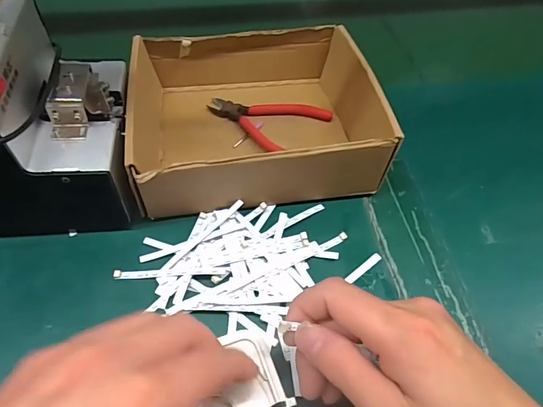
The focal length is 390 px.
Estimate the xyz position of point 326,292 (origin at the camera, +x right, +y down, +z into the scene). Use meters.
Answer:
(0.029, 0.047, 0.209)

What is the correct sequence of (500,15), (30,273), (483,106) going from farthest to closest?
(483,106), (500,15), (30,273)

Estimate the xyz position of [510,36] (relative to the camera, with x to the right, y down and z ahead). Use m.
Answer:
(0.575, -0.404, 0.984)

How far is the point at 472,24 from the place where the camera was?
991 mm

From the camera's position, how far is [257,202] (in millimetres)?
341

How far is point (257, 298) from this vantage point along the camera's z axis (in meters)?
0.300

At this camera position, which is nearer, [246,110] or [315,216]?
[315,216]

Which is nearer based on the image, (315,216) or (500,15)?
(315,216)

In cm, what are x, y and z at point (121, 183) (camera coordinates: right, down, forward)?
(-11.3, -1.5, 28.7)

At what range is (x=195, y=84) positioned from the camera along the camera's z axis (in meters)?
0.424

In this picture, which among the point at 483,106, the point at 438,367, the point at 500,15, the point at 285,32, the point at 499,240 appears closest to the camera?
the point at 438,367

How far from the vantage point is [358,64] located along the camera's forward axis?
373 millimetres

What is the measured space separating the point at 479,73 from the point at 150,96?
960 millimetres

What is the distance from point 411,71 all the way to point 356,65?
830 mm

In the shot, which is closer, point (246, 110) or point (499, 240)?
point (499, 240)

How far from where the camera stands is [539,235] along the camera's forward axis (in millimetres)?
369

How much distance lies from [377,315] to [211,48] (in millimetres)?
319

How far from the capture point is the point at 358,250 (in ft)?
1.094

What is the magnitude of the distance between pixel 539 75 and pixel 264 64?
0.853 metres

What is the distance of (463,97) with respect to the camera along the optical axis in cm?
111.9

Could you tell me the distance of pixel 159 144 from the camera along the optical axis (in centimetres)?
37.4

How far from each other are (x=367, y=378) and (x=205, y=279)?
154 mm

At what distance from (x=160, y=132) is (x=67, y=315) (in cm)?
18.8
